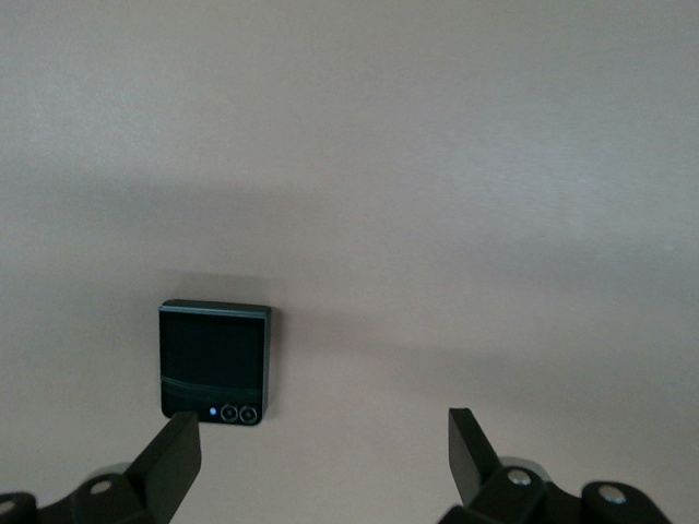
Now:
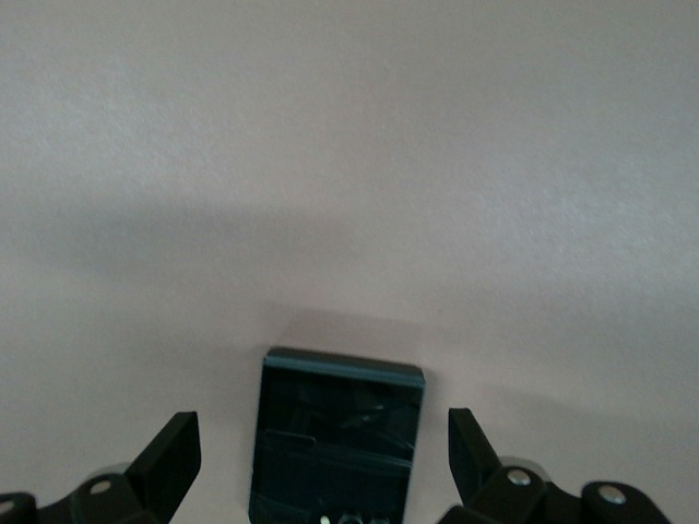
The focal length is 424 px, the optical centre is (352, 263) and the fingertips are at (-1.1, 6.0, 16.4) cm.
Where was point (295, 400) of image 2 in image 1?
[183, 333]
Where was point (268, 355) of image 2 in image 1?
[162, 304]
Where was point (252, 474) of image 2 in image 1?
[161, 389]
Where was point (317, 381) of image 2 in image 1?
[196, 319]
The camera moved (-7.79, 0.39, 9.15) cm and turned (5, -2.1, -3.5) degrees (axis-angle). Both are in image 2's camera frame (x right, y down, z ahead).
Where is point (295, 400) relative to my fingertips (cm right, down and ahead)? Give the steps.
Match in image 1: (183, 333)
Lens distortion: small
Corrected for the turn = (183, 333) rotated by (-5, 2.1, 3.5) degrees = (193, 360)
Disparity in x = 193 − 295 = -102 px
Pixels from centre = 193 − 352 = -159 px
Depth = (focal length × move right − pixels from centre × move ahead) ÷ disparity = (424 × (-7.79) − (-159) × 9.15) ÷ (-102) = (-3302.96 − (-1454.85)) ÷ (-102) = -1848.11 ÷ (-102) = 18.1 cm
Right of the camera = (x − centre x) × depth ÷ focal length = (295 − 352) × 18.1 ÷ 424 = -2.4 cm
Down from the camera = (y − centre y) × depth ÷ focal length = (400 − 263) × 18.1 ÷ 424 = 5.8 cm
Offset = (right, down, depth) − fingertips = (-2.4, 5.8, 18.1) − (-1.1, 6.0, 16.4) = (-1.3, -0.2, 1.7) cm
Between the fingers? no
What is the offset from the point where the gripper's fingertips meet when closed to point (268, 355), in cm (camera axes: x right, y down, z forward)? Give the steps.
Match in image 1: (162, 304)
Lens distortion: small
Corrected for the turn = (162, 304) rotated by (-5, 2.1, 3.5) degrees = (175, 330)
Disparity in x = 175 − 268 = -93 px
Pixels from centre = 175 − 352 = -177 px
Depth = (focal length × move right − pixels from centre × move ahead) ÷ disparity = (424 × (-7.79) − (-177) × 9.15) ÷ (-93) = (-3302.96 − (-1619.55)) ÷ (-93) = -1683.41 ÷ (-93) = 18.1 cm
Right of the camera = (x − centre x) × depth ÷ focal length = (268 − 352) × 18.1 ÷ 424 = -3.6 cm
Down from the camera = (y − centre y) × depth ÷ focal length = (355 − 263) × 18.1 ÷ 424 = 3.9 cm
Offset = (right, down, depth) − fingertips = (-3.6, 3.9, 18.1) − (-1.1, 6.0, 16.4) = (-2.5, -2.1, 1.7) cm
Between the fingers? no
